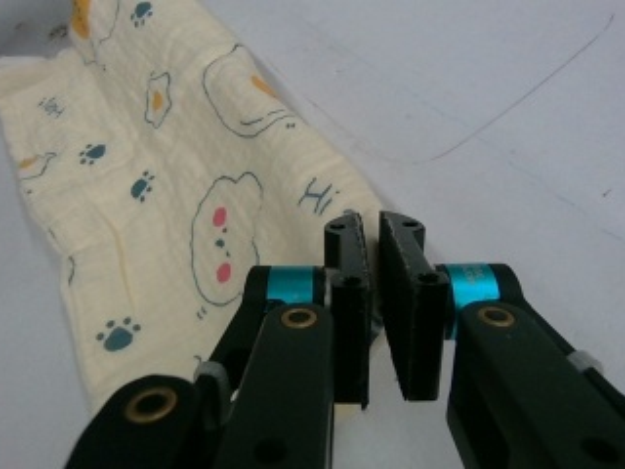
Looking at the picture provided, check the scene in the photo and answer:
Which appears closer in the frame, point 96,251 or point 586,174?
point 586,174

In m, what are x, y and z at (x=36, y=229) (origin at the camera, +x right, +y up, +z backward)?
(-0.146, 0.003, -0.228)

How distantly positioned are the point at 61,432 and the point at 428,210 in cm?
16.9

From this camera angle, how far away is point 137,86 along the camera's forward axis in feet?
0.782

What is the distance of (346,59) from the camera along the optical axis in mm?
226

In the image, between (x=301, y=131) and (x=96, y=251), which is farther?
(x=96, y=251)

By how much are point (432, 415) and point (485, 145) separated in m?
0.111

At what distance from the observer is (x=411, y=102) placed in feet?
0.655

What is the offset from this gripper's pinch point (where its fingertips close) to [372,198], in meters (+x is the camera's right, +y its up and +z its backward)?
(0.007, 0.018, -0.024)

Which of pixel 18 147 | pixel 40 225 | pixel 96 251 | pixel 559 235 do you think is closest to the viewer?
pixel 559 235

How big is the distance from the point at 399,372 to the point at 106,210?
186mm

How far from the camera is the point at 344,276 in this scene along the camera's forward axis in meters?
0.081

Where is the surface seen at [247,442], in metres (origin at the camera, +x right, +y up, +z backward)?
(-0.007, -0.023, -0.047)

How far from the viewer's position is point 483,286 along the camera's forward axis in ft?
0.265

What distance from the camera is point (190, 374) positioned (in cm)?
16.4

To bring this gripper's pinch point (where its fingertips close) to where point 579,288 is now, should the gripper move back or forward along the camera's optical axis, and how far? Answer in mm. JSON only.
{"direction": "forward", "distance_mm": 30}

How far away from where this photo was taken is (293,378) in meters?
0.057

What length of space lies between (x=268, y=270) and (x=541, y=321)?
5.3 cm

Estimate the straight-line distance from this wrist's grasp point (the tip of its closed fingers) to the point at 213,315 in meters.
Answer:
0.085

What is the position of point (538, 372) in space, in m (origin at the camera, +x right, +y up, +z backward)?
(0.031, -0.019, -0.056)

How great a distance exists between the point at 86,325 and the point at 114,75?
152 millimetres

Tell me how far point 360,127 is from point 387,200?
0.044 meters

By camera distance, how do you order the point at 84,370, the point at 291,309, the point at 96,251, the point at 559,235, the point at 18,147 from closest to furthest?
the point at 291,309
the point at 559,235
the point at 84,370
the point at 96,251
the point at 18,147

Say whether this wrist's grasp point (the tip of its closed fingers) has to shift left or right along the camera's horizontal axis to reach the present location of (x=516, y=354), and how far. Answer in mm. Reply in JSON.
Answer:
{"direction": "right", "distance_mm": 17}

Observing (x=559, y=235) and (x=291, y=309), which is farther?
(x=559, y=235)

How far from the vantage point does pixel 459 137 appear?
0.183 m

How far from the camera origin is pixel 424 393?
8.2cm
